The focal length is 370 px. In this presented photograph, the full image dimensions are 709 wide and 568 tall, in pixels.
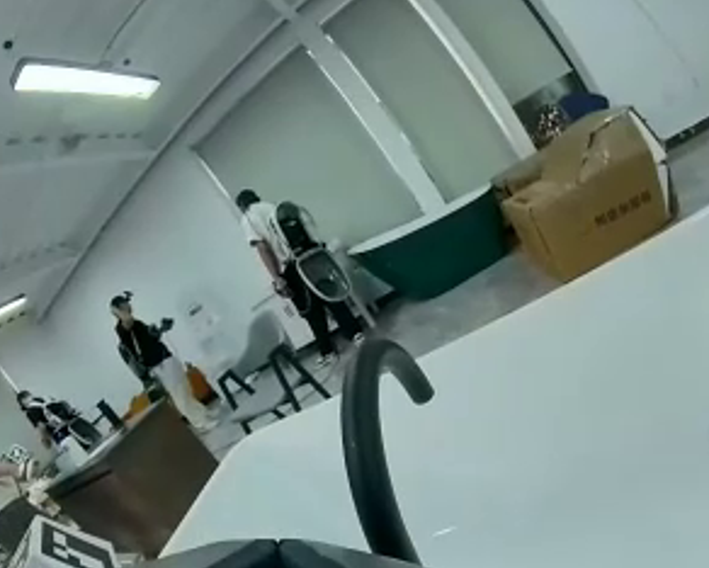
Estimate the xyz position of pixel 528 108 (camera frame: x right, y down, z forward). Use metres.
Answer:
(1.568, -1.589, 3.207)

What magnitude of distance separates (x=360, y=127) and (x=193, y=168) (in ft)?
5.886

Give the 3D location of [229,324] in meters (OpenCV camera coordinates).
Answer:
(-1.467, 0.447, 4.137)

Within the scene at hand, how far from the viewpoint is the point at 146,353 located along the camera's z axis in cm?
315.5

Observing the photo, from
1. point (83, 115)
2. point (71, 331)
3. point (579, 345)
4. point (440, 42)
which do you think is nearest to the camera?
point (579, 345)

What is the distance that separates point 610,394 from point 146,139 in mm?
4207

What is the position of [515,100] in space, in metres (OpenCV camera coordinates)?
(1.460, -1.648, 3.207)

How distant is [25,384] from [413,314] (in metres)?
4.763

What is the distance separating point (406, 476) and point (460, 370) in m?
0.321

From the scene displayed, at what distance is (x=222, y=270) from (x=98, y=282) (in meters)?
1.956

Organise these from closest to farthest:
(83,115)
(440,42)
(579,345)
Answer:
(579,345) < (83,115) < (440,42)

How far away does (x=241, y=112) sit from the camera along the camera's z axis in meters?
3.574

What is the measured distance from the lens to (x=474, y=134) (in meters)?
3.359

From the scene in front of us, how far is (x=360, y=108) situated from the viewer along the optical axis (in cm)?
337.3

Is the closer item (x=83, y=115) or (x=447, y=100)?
(x=83, y=115)

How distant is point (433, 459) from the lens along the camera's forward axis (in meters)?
0.844

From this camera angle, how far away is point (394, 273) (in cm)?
306.2

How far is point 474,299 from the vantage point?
8.439ft

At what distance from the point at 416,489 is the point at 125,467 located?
1.190 m

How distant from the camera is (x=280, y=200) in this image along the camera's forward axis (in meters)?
3.770

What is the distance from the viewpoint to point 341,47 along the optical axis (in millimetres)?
3298

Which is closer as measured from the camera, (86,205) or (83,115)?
(83,115)
